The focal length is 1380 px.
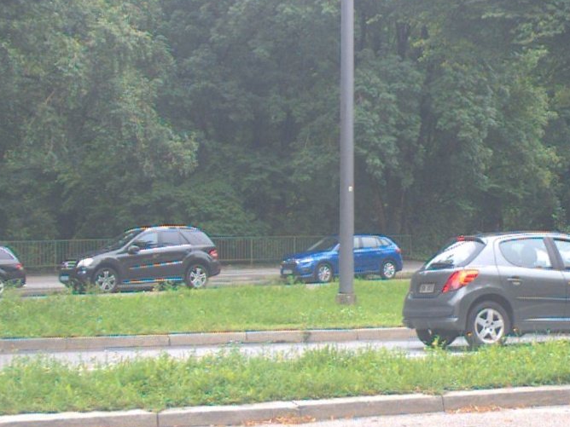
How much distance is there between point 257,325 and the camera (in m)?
20.1

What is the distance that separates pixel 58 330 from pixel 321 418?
31.1ft

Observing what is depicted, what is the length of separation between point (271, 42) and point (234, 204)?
8.49 metres

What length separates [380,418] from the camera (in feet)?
34.5

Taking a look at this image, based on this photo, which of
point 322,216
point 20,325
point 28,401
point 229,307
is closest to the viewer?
point 28,401

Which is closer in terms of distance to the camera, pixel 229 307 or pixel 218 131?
pixel 229 307

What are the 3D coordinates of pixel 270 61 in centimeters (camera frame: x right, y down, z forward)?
(-52, -568, 5433)

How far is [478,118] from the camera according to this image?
50.8 m

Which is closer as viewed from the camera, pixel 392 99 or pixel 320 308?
pixel 320 308

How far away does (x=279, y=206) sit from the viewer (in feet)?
199

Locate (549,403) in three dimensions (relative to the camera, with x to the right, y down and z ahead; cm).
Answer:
(216, 149, 1116)

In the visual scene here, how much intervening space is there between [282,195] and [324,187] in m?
3.29

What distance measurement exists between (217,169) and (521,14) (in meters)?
30.7

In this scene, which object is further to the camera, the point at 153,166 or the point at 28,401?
the point at 153,166

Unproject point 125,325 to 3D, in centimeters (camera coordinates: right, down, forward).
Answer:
(-222, 149, 1968)

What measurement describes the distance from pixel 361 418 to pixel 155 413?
60.9 inches

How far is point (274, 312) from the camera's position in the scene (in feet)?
69.2

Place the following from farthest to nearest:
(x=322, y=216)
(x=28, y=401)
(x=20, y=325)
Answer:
(x=322, y=216), (x=20, y=325), (x=28, y=401)

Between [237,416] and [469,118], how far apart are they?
41.0 metres

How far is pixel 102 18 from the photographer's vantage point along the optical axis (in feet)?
167

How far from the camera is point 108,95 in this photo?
46.2 m

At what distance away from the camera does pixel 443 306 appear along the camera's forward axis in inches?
670

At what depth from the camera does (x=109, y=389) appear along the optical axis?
34.4 feet
